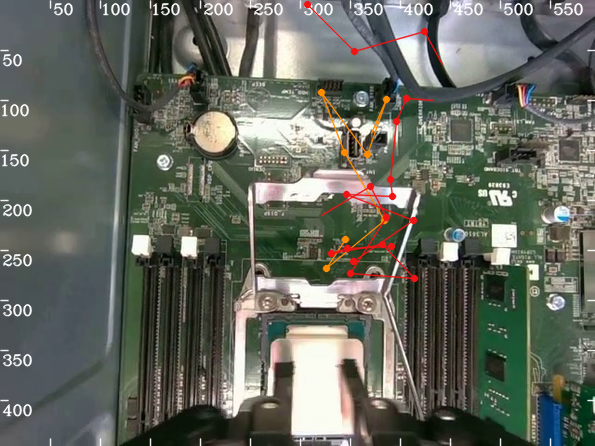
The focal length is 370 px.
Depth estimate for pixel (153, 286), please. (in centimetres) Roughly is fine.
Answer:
about 17 cm
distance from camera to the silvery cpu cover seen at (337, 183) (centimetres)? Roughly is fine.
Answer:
about 13 cm
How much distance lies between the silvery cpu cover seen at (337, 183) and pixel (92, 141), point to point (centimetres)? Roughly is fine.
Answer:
about 10 cm
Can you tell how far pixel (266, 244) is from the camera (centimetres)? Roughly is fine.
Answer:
about 18 cm
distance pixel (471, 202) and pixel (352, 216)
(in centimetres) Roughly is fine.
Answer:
about 6 cm
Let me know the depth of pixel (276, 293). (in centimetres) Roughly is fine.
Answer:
about 17 cm
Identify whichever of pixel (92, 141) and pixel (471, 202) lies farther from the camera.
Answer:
pixel (471, 202)
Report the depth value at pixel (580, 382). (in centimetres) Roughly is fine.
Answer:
about 16 cm
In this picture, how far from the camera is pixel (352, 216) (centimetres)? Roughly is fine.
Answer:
about 18 cm
